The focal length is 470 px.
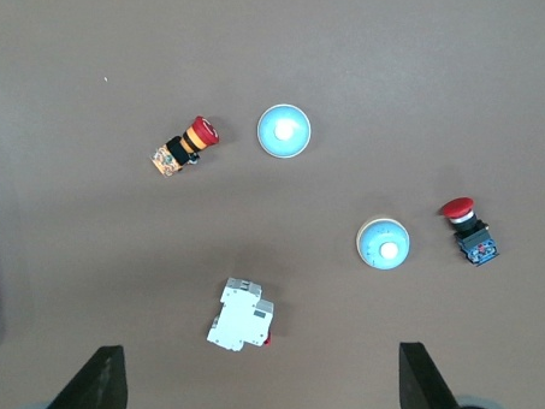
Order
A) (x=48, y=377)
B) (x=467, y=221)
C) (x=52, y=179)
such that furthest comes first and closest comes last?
1. (x=48, y=377)
2. (x=52, y=179)
3. (x=467, y=221)

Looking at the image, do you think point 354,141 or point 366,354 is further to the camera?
point 366,354

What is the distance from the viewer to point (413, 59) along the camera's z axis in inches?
21.20

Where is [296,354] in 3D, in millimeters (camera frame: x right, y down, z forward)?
(32, 193, 610)

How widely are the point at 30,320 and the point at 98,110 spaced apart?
0.29 m

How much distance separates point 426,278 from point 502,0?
347 millimetres

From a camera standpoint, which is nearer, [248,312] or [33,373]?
[248,312]

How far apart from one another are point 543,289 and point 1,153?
0.70 m

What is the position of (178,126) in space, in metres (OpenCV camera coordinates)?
(-0.113, -0.094, 0.566)

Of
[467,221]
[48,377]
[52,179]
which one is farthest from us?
[48,377]

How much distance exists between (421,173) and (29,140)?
48.2 cm

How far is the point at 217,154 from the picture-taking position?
22.45 inches

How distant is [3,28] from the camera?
556 millimetres

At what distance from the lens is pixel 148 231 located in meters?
0.59

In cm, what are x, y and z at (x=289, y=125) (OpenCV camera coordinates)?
(1.9, -9.0, 52.5)

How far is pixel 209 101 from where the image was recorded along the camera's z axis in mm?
559

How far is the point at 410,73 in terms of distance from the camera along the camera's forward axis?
542mm

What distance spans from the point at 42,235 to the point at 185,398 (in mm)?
281

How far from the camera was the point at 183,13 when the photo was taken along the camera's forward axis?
0.54 meters

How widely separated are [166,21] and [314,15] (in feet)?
0.57

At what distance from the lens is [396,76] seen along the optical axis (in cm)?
54.3

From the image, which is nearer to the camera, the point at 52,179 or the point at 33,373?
the point at 52,179

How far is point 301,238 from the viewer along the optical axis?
58.3 centimetres
